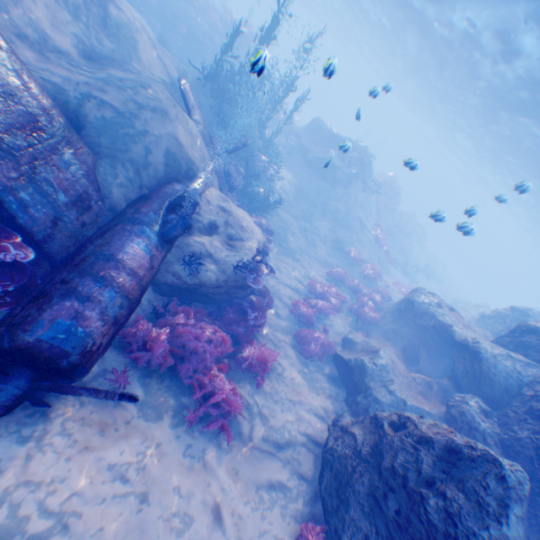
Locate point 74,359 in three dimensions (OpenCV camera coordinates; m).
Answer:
(-2.84, 1.29, 3.93)

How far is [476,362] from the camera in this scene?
336 inches

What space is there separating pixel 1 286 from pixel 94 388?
6.95ft

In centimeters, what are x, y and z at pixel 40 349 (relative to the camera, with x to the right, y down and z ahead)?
(-316, 110, 371)

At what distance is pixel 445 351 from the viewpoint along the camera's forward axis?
11453mm

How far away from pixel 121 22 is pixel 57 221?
27.4 feet

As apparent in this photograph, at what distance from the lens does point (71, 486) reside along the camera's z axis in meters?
4.03

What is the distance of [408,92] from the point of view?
37.7 meters

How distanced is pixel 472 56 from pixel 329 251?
15.9 metres

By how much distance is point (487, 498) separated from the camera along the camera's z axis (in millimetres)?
4027

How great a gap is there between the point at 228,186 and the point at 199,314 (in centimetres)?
591

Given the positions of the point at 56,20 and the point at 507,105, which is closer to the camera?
the point at 56,20

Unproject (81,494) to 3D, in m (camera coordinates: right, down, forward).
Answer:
(-2.82, 3.37, 4.04)

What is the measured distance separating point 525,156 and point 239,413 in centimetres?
3077

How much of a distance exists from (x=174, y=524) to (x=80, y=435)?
215 centimetres

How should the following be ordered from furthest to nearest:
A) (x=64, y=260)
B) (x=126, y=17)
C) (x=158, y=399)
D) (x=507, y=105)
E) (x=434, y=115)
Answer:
(x=434, y=115) > (x=507, y=105) > (x=126, y=17) > (x=158, y=399) > (x=64, y=260)

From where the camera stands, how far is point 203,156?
903 cm

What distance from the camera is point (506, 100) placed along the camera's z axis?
60.8 feet

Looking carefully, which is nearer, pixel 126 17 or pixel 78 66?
pixel 78 66

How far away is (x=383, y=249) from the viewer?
22.7m

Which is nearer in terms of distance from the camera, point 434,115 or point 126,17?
point 126,17

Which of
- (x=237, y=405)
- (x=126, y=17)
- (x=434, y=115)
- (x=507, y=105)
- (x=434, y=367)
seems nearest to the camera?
(x=237, y=405)

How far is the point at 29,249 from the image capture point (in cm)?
441
